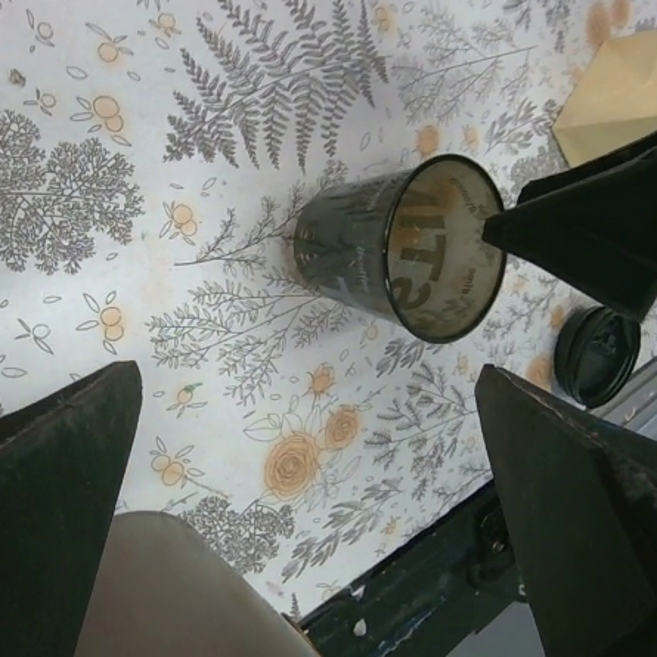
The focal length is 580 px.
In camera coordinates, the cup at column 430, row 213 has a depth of 323 mm.
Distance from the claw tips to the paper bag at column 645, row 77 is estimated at 446 mm.
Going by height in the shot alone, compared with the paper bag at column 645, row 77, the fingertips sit lower.
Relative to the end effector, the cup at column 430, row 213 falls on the right.
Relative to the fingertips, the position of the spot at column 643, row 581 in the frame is lower.
